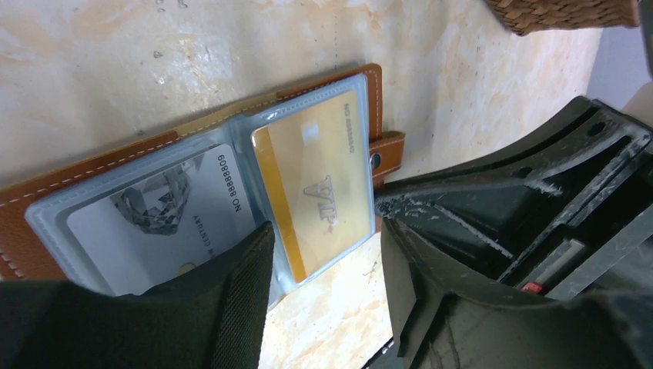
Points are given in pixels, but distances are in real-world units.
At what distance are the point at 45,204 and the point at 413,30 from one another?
0.184m

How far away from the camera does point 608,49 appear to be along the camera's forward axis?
490mm

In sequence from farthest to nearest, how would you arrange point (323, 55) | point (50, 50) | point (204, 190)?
1. point (323, 55)
2. point (204, 190)
3. point (50, 50)

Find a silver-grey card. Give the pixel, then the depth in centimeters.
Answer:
[154, 211], 10.9 centimeters

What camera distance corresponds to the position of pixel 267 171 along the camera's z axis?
0.132m

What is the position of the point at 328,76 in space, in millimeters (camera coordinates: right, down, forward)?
(-2, -51, 156)

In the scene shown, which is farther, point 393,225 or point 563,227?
point 563,227

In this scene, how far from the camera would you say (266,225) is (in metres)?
0.133

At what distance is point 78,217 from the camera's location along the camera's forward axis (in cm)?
9.5

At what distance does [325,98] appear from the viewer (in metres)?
0.136

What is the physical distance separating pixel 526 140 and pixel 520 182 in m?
0.034

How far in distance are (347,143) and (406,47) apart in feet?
0.254

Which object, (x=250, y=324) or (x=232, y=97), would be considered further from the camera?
(x=232, y=97)

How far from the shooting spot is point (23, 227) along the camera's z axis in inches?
3.56

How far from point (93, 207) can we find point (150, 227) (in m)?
0.018

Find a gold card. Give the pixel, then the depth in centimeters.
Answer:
[316, 192], 15.2 centimeters

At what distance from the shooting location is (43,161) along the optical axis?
95 millimetres

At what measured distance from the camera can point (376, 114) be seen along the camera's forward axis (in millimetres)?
171

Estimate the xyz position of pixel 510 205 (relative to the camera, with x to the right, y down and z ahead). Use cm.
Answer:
(9.3, 1.1, 17.2)
